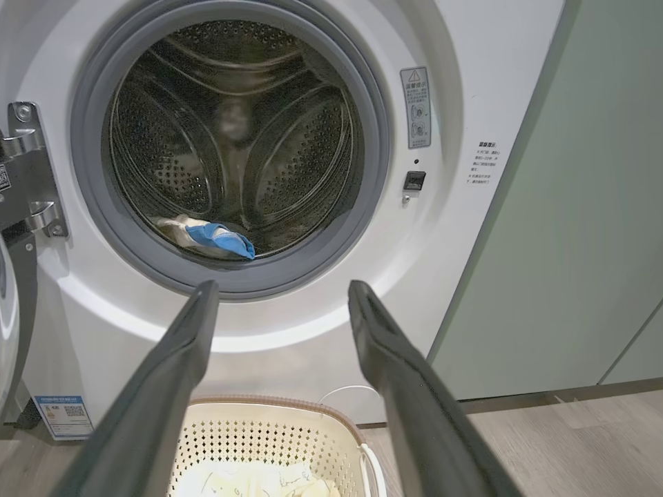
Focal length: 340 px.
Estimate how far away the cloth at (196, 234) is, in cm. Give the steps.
Real span ≈ 13.5 cm
Edges: (156, 224), (254, 249)
Apparent span = √((254 − 156)² + (249 − 224)²) = 101 px
Depth = focal length × real span / apparent span = 340 × 13.5 / 101 = 45.4 cm
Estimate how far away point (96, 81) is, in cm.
29.2
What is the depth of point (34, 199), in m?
0.328
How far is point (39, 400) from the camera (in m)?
0.478
